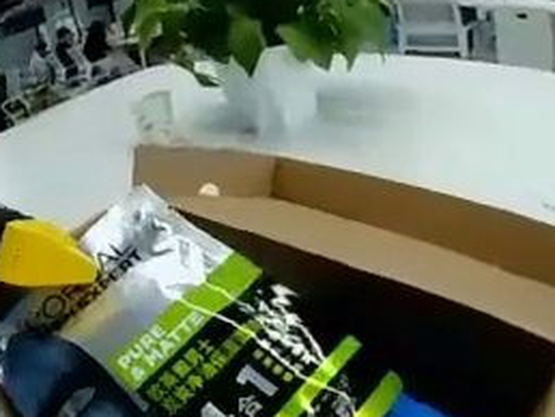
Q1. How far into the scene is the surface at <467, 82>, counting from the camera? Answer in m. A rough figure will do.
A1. 0.78 m or so.

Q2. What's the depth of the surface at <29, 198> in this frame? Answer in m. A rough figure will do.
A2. It's 0.65 m away.

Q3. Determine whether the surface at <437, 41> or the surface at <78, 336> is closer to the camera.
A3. The closer one is the surface at <78, 336>.

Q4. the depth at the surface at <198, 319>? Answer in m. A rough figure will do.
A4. About 0.17 m from the camera.

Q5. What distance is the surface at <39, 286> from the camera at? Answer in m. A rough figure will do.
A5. The surface at <39, 286> sits about 0.19 m away.

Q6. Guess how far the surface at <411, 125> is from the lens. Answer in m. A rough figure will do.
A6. Its depth is about 0.61 m.

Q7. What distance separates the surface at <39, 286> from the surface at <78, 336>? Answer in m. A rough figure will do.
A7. 0.04 m

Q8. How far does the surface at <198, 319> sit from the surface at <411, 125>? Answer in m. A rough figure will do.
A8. The distance is about 0.51 m.

